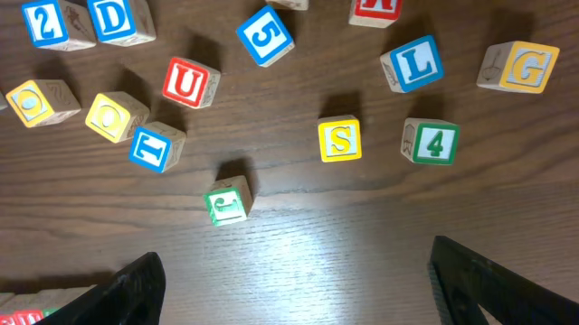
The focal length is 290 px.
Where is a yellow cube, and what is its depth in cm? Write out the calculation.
Position in the image: (338, 129)
Edge pixels: (337, 117), (342, 160)
Apparent span = √((342 - 337)² + (160 - 117)²) = 43 px
Physical span ≈ 3.2 cm
Distance from the camera = focal length × physical span / apparent span = 290 × 3.2 / 43 = 21.6 cm
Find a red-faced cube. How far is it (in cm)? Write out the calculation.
Position in the image: (192, 80)
Edge pixels: (184, 104), (198, 62)
Apparent span = √((198 - 184)² + (104 - 62)²) = 44 px
Physical span ≈ 3.3 cm
Distance from the camera = focal length × physical span / apparent span = 290 × 3.3 / 44 = 21.8 cm
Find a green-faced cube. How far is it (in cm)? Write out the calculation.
Position in the image: (431, 134)
Edge pixels: (427, 164), (432, 119)
Apparent span = √((432 - 427)² + (164 - 119)²) = 45 px
Physical span ≈ 3.3 cm
Distance from the camera = focal length × physical span / apparent span = 290 × 3.3 / 45 = 21.3 cm
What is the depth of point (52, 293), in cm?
30.7
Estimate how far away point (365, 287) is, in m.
0.285
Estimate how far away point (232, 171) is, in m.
0.264
